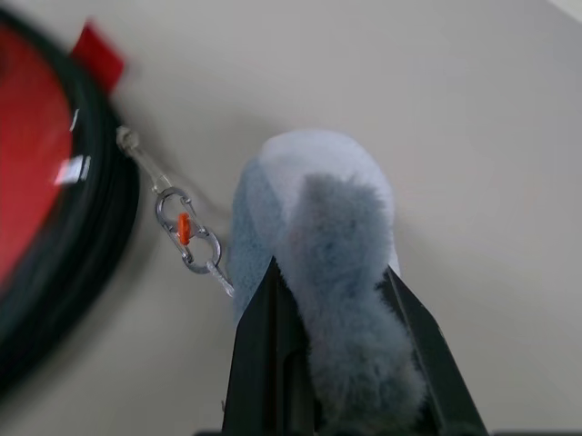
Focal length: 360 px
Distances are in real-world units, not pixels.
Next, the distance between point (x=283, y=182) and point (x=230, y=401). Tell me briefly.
From point (x=283, y=182) to point (x=230, y=401) it is 5.4 cm.
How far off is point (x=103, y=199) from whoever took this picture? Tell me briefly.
The range from the camera to point (x=103, y=199) is 13.1 cm.
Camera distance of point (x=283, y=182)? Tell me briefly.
Point (x=283, y=182) appears at a camera distance of 9.4 cm.
